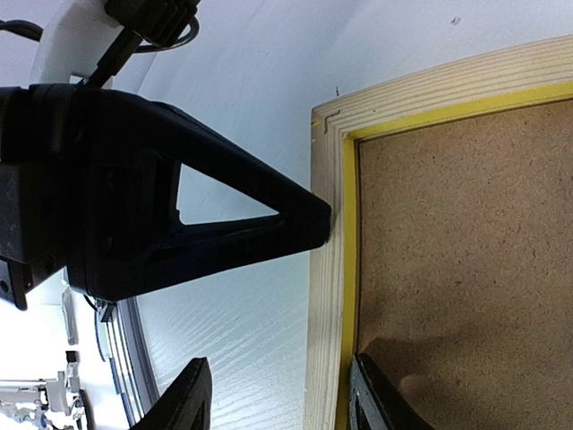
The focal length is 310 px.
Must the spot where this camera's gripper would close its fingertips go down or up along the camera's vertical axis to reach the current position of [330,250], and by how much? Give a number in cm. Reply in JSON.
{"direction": "up", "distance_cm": 4.0}

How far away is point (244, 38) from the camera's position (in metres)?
0.20

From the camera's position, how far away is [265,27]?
18.0 centimetres

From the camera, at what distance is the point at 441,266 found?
0.284 feet

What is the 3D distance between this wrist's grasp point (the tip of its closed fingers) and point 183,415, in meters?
0.04

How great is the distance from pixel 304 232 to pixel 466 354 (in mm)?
66

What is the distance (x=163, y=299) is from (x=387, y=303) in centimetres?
19.7

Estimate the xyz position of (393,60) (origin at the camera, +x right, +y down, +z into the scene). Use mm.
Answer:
(47, -64, 111)

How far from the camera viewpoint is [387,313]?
0.10 meters

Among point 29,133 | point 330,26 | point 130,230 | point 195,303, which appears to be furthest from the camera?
point 195,303

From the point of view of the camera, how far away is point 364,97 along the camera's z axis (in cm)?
10.8

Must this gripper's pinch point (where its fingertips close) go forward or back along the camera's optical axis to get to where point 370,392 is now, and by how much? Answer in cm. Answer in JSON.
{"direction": "back", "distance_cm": 2.4}

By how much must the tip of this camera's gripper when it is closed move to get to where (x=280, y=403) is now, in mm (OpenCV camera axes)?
(1, 41, 40)

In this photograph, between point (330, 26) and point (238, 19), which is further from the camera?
point (238, 19)

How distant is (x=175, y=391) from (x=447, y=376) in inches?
3.20

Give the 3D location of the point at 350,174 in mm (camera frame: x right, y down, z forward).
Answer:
(26, -15, 110)

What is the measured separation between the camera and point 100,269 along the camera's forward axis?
0.08 m

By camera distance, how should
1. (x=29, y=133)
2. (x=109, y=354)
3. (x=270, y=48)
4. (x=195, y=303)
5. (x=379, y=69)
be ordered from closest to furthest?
(x=29, y=133)
(x=379, y=69)
(x=270, y=48)
(x=195, y=303)
(x=109, y=354)

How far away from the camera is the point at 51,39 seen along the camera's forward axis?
7.2 cm

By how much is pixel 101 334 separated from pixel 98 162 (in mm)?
397

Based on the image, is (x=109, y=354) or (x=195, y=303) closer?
(x=195, y=303)

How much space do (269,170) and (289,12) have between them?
5.29 inches

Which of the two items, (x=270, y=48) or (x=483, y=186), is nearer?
(x=483, y=186)

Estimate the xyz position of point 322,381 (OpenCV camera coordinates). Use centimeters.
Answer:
(1.5, 6.0, 10.0)

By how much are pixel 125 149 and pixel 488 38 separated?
12.6cm

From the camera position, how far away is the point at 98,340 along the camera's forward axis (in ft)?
1.22

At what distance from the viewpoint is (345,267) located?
103mm
